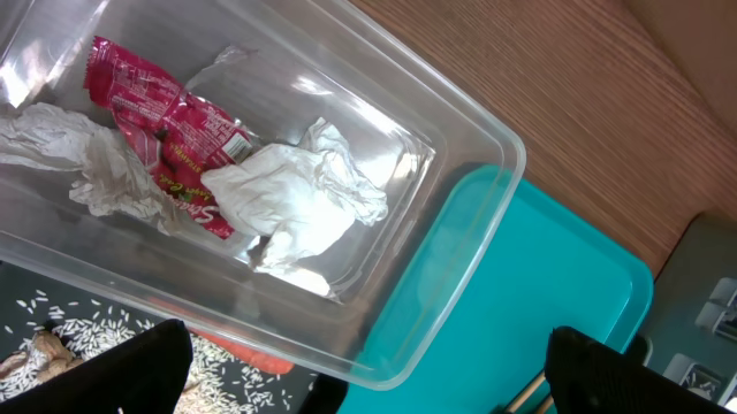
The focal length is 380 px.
Q: Looking at this photo, what's the depth of the spot at pixel (337, 380)? Report lengths in centimeters.
A: 33.5 centimetres
Q: Which is the more distant of the spot at pixel (200, 52) and the spot at pixel (390, 188)?
A: the spot at pixel (390, 188)
Q: Does the spot at pixel (485, 105) or the spot at pixel (587, 293) sit farther from the camera?
A: the spot at pixel (587, 293)
Q: I need the actual distance from the spot at pixel (390, 188) to the spot at pixel (587, 293), not the on-screen one. Report lengths in centimeters.
A: 27.1 centimetres
